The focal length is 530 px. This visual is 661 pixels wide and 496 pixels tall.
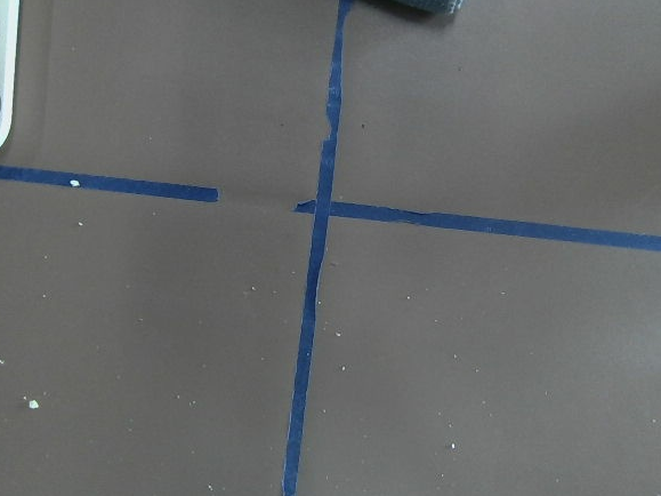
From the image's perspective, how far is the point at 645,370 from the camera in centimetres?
34.8

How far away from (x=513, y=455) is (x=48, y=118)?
15.37 inches

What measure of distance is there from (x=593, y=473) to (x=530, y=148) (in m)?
0.222

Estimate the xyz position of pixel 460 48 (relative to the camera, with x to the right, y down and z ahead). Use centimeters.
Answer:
(8.6, -13.1, 34.8)

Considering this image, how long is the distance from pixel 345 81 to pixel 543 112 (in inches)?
5.22

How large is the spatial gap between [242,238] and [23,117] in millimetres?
173

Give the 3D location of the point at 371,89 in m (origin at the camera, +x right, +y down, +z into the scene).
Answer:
(0.027, -0.105, 0.352)

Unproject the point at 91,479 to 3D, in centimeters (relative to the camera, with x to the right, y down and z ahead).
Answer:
(-16.7, 16.2, 36.9)

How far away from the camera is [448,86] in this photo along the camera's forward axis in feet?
1.146

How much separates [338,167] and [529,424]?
0.215 m

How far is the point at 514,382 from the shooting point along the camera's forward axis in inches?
13.88

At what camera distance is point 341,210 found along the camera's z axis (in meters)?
0.355

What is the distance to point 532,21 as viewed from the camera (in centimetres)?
34.6

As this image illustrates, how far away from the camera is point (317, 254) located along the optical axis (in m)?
0.357

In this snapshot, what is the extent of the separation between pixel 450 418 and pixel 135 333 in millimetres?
223

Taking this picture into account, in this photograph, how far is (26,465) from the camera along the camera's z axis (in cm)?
37.1

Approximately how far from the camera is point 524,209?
1.145 feet

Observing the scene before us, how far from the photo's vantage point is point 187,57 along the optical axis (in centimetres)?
35.8
